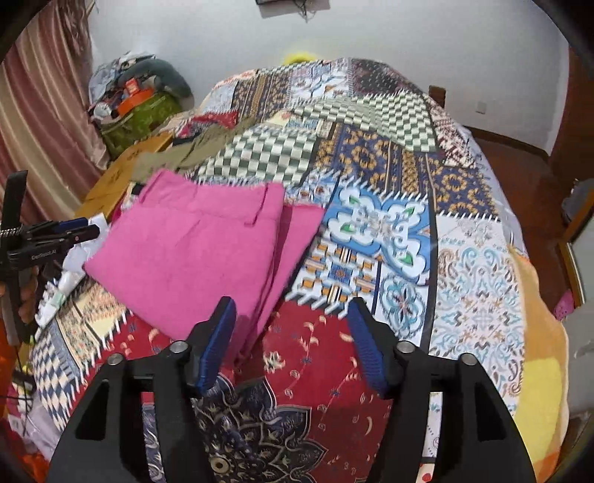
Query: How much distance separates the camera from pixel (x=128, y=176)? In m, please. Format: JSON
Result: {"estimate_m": 0.609}
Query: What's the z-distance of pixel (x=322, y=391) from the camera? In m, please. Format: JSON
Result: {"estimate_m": 0.119}
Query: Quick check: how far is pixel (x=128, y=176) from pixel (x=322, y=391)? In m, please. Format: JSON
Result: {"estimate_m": 0.816}
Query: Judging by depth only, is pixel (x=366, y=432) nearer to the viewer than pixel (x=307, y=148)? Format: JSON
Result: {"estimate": true}
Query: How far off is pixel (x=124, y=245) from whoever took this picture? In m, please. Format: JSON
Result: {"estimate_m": 0.194}
